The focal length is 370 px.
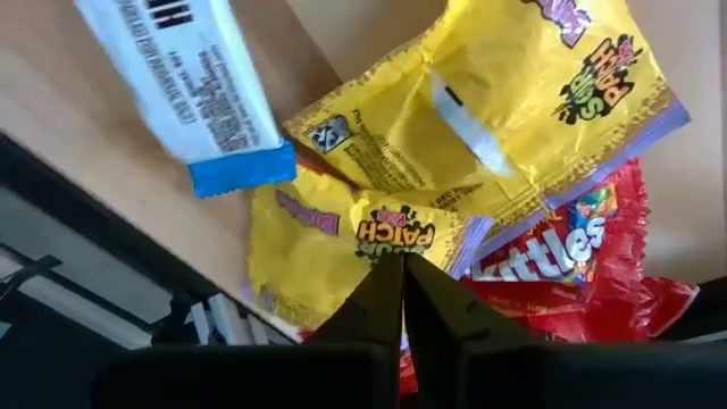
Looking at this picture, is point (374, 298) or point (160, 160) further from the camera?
point (160, 160)

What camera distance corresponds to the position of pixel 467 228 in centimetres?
11.4

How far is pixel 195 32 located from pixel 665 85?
11.5cm

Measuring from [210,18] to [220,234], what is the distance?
80 millimetres

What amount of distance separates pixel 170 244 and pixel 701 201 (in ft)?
0.641

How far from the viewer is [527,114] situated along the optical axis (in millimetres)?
92

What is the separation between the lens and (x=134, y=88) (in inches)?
3.50

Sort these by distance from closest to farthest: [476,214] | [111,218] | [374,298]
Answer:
[374,298], [476,214], [111,218]

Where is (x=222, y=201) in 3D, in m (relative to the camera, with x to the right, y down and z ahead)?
(-0.052, -0.001, 0.128)

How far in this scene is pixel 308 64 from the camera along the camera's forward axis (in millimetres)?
99

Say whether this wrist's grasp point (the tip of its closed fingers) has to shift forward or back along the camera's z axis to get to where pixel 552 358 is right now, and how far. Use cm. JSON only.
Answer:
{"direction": "back", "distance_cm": 7.4}

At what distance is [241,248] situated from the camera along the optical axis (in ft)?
0.468

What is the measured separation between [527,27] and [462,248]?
0.209ft

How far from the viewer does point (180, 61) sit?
0.283ft

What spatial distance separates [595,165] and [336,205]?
0.074 metres

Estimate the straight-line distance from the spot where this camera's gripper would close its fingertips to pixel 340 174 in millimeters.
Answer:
35

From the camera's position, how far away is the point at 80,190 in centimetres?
12.6

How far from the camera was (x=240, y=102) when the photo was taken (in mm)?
95

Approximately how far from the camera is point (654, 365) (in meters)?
0.035

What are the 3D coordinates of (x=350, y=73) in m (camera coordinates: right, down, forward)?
(-0.006, -0.036, 0.101)

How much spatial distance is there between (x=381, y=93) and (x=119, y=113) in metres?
0.078

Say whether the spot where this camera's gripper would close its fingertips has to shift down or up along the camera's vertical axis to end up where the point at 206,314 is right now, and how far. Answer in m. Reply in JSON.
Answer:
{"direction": "down", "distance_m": 0.027}

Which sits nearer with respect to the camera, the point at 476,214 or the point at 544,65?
the point at 544,65

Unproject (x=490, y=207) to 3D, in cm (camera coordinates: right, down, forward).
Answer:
(3.6, 0.1, 11.0)

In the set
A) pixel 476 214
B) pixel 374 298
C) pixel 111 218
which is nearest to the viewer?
pixel 374 298

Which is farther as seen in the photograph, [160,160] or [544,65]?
[160,160]

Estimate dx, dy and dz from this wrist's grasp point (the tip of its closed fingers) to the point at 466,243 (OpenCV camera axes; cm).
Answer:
(1.9, -0.6, 0.7)
